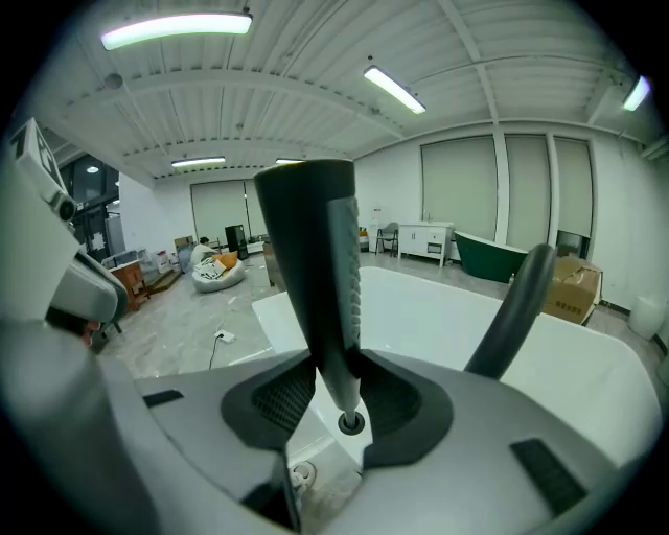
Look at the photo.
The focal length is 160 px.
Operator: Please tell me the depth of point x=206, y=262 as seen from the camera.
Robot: I'd say 2373mm.
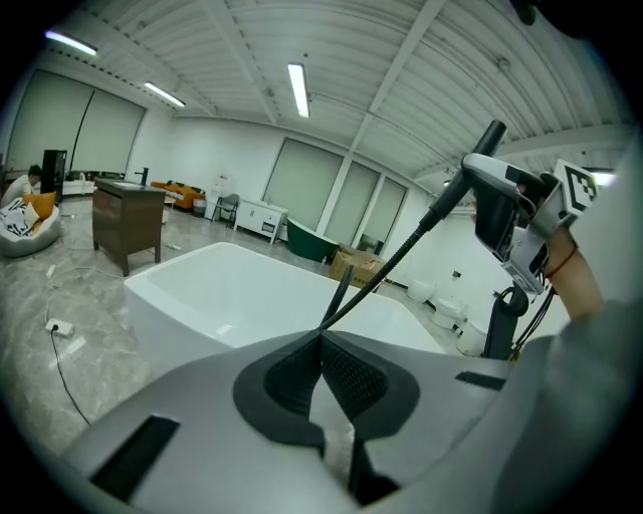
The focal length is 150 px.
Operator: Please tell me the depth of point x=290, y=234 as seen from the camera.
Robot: I'd say 3217mm.
